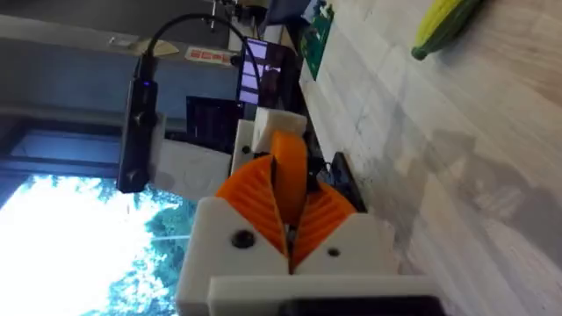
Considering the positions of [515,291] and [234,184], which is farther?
[515,291]

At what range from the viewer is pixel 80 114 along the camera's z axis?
10.240ft

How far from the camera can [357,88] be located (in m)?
0.514

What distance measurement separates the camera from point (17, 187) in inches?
115.20

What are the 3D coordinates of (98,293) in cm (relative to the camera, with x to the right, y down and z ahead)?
(-173.1, 130.9, 298.2)

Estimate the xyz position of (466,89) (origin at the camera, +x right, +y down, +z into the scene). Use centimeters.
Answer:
(15.9, -5.5, 28.1)

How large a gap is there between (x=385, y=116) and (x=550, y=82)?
0.701 feet

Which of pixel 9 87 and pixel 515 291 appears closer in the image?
pixel 515 291

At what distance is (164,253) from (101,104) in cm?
158.0

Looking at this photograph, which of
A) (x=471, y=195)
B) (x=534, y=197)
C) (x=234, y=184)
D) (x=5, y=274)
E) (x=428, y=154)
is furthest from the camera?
(x=5, y=274)

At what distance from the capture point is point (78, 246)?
2979 millimetres

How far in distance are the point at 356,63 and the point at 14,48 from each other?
10.871ft

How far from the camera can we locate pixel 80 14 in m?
4.024

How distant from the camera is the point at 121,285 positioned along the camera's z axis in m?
3.001

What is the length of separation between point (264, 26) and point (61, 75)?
90.95 inches

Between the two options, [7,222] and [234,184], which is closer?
[234,184]

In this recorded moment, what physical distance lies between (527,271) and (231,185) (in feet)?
0.664

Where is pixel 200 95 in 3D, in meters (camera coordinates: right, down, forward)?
(-0.861, -0.591, 3.279)

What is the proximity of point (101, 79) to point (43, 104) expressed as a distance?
24.87 inches

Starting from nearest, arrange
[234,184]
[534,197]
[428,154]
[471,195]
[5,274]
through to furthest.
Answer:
[234,184] → [534,197] → [471,195] → [428,154] → [5,274]

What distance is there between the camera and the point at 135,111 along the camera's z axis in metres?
0.338

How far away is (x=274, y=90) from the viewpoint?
5.781 feet

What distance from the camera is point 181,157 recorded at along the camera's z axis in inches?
13.30
